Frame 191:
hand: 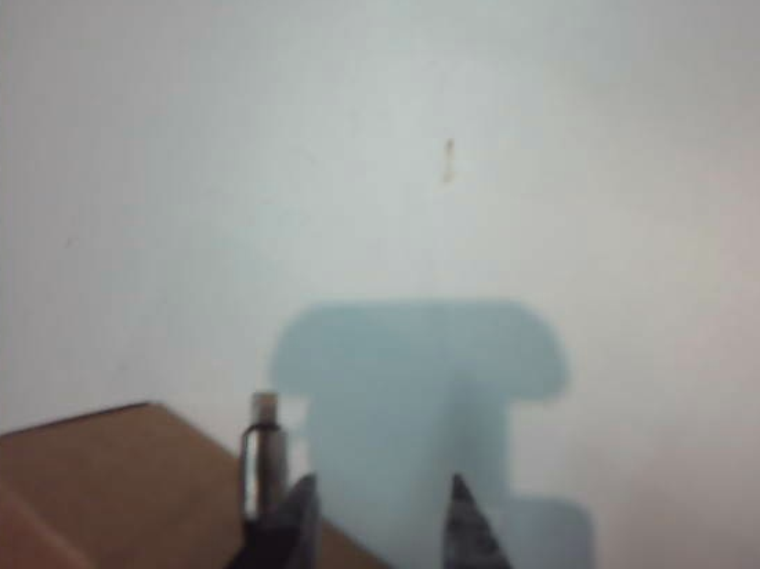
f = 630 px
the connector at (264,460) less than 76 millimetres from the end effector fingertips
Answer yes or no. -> Yes.
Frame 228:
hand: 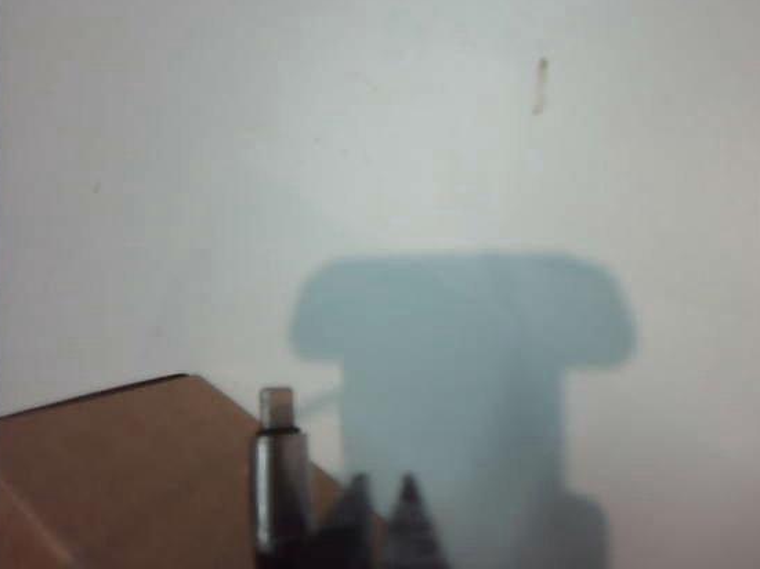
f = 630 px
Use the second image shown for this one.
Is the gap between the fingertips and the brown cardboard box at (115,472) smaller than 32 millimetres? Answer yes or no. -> No.
